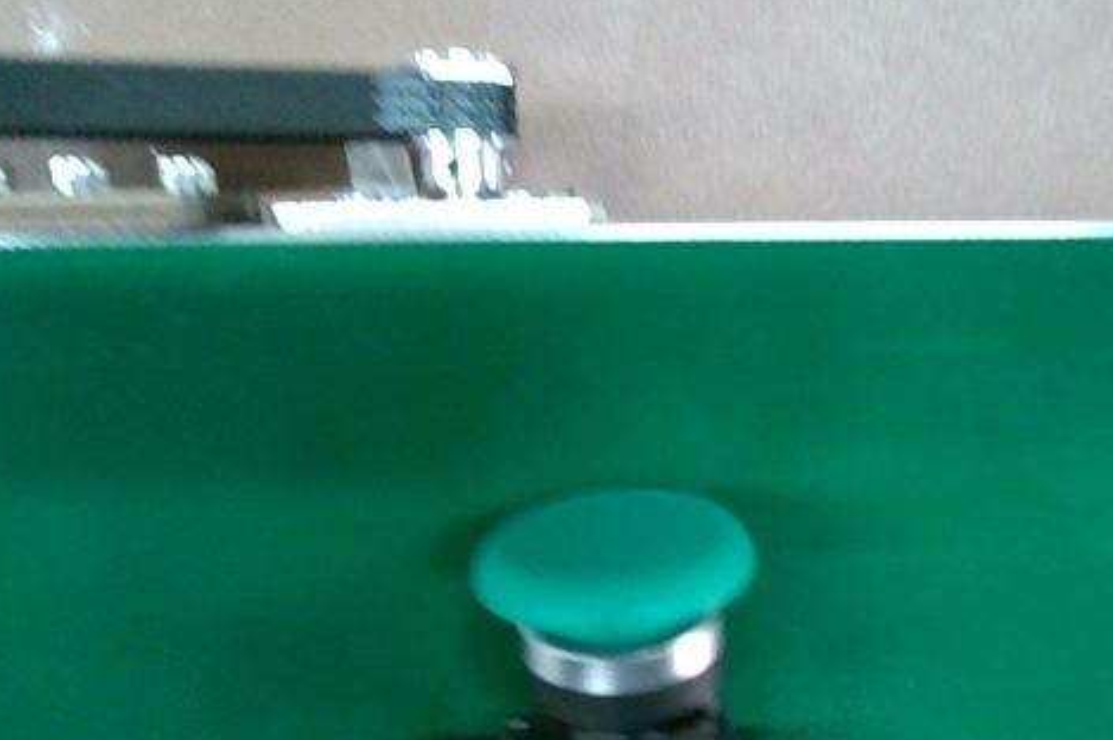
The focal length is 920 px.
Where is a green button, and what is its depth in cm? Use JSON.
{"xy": [618, 570], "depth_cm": 12.9}
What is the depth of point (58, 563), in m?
0.141
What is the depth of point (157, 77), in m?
0.140
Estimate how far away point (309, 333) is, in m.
0.134
